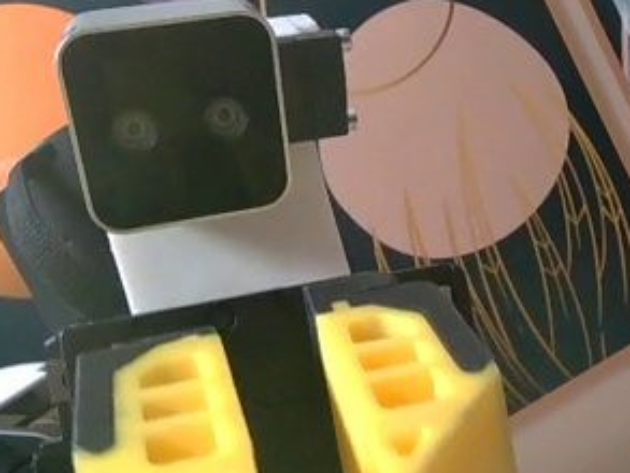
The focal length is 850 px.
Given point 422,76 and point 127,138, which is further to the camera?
point 422,76

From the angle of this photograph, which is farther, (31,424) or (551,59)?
(551,59)

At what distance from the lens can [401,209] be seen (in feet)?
2.709

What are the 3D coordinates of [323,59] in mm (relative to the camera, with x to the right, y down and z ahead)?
(2, -38, 181)

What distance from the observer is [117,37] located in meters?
0.166

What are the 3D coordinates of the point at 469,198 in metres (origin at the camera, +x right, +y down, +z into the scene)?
(0.154, -0.037, 0.835)

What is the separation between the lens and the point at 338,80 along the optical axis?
0.605 feet

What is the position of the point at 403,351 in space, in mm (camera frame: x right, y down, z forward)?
(16, 20, 151)

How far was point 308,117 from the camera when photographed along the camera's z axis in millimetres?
185

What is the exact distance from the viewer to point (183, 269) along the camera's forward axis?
0.653 feet

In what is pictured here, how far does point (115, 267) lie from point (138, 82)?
8.8 centimetres

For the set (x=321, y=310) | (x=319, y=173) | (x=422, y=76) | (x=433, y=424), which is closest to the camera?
(x=433, y=424)

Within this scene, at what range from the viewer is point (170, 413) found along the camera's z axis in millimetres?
141

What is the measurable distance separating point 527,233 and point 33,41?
499 millimetres

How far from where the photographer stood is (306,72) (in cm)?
18.1

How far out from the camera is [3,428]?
305mm

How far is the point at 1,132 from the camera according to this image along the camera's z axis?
771 millimetres

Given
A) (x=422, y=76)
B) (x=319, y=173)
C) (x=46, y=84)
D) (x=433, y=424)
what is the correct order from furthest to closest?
(x=422, y=76), (x=46, y=84), (x=319, y=173), (x=433, y=424)

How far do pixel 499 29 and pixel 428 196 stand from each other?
0.183 m

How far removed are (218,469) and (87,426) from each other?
2.6 centimetres

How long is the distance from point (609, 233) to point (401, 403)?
772 mm

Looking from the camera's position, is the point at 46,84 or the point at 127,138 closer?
the point at 127,138
